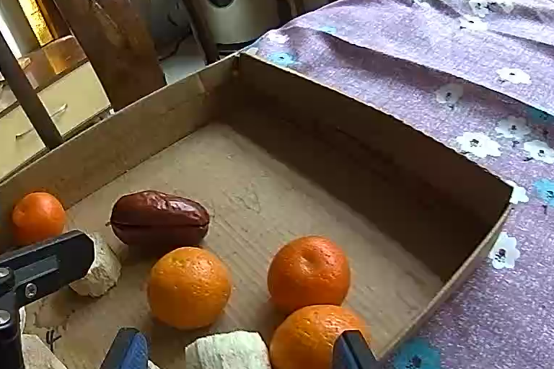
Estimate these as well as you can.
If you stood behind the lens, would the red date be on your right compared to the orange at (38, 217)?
Yes

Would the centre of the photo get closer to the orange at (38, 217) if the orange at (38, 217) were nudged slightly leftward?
No

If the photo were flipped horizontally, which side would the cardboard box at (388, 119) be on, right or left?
Left

